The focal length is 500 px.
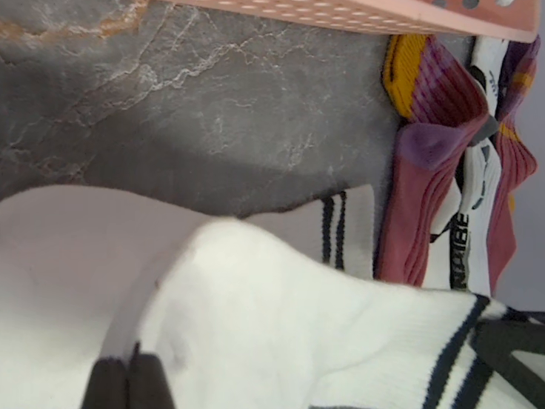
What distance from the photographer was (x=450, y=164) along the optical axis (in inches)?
17.32

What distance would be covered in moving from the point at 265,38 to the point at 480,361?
16.3cm

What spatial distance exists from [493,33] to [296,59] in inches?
3.36

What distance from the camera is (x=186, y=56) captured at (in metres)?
0.20

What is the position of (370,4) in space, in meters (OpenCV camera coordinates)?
(0.026, -0.052, 0.145)

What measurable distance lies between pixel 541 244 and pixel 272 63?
576mm

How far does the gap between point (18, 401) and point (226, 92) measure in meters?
0.14

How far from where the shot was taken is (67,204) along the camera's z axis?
162mm

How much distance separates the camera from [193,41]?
8.18 inches

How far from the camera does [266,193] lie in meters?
0.27

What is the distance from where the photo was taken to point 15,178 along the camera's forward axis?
0.15 metres

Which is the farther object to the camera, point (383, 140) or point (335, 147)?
point (383, 140)

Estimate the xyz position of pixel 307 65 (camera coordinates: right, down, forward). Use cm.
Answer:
(1.9, -7.3, 29.0)

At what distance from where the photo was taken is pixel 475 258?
22.00 inches

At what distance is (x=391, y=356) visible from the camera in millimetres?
259

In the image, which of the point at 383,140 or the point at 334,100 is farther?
the point at 383,140

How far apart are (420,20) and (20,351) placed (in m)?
0.17

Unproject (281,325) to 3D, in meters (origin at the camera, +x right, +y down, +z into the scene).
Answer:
(0.001, 0.034, 0.171)

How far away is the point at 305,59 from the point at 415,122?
13.9cm

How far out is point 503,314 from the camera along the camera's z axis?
0.877 feet
